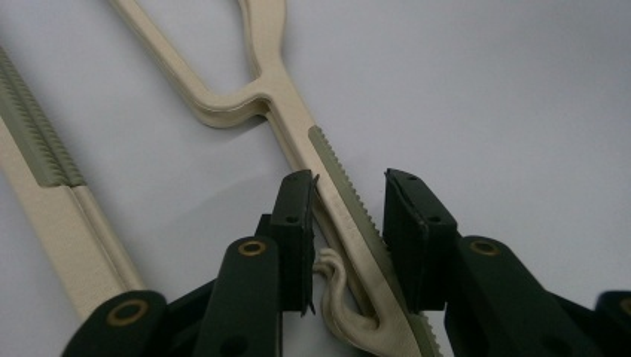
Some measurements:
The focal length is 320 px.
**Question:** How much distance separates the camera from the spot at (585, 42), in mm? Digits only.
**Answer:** 187

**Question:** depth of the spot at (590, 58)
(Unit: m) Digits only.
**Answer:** 0.181

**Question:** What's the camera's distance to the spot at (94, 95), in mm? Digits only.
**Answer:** 122

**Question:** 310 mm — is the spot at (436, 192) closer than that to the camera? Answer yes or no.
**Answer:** Yes

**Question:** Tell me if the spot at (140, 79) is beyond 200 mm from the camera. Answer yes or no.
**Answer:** No

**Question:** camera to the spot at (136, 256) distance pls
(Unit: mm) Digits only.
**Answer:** 100

